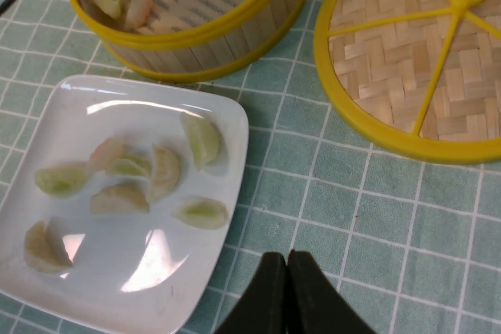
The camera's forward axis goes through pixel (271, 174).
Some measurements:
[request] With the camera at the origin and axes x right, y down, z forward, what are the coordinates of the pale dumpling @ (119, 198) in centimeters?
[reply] -14.5, 2.3, 40.4
